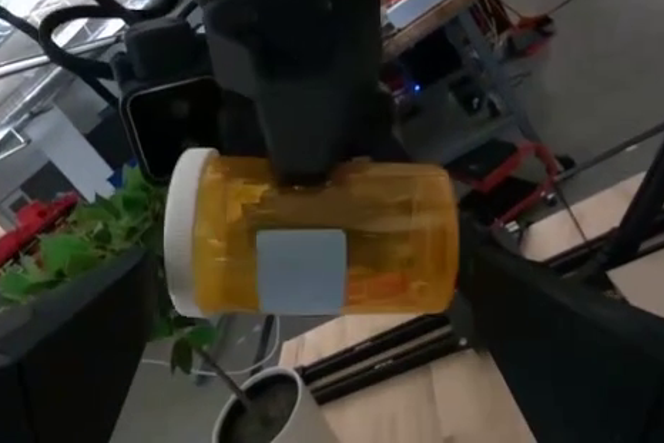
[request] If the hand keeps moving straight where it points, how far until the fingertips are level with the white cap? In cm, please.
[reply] 2.8
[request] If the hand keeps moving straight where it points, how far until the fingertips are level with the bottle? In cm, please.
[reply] 1.2
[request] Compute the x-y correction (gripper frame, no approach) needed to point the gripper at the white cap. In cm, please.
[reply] left 3.4, up 2.0
